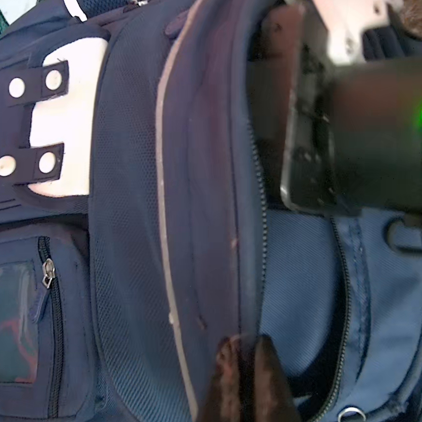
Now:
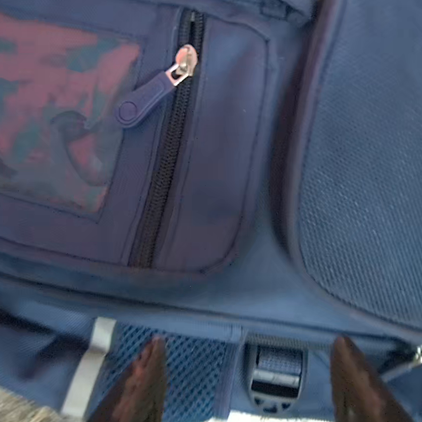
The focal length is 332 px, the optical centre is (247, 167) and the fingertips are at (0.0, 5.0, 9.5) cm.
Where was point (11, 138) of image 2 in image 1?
out of view
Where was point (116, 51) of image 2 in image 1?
[23, 274]
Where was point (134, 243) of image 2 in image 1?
[49, 400]
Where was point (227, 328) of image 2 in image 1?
out of view
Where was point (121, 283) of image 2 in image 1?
out of view
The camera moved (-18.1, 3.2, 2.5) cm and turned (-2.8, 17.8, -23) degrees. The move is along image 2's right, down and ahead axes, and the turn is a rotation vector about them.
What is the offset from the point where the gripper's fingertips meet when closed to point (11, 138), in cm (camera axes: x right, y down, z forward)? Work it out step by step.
In image 1: out of view, so can't triangulate
Depth by eye ≈ 15.2 cm
Right of the camera = (x − centre x) × depth / focal length = (11 − 247) × 15.2 / 332 = -10.8 cm
Down from the camera = (y − centre y) × depth / focal length = (138 − 167) × 15.2 / 332 = -1.3 cm
From the fingertips = (right, down, depth) − fingertips = (-10.8, -1.3, 15.2) − (0.0, 5.0, 9.5) = (-10.8, -6.3, 5.7) cm
Between the fingers? no
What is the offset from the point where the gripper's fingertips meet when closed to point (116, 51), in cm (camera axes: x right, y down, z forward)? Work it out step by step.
In image 1: (23, 274)
Lens distortion: small
Corrected for the turn = (23, 274) rotated by (2.8, -17.8, 23) degrees = (-203, 138)
Parallax in x = -203 − 116 = -319 px
Pixels from centre = -203 − 247 = -450 px
Depth = (focal length × move right − pixels from centre × move ahead) / parallax = (332 × (-18.1) − (-450) × 2.5) / (-319) = (-6009.2 − (-1125)) / (-319) = -4884.2 / (-319) = 15.3 cm
Right of the camera ≈ -6.0 cm
Down from the camera ≈ -5.0 cm
From the fingertips = (right, down, depth) − fingertips = (-6.0, -5.0, 15.3) − (0.0, 5.0, 9.5) = (-6.0, -10.0, 5.8) cm
Between the fingers? no
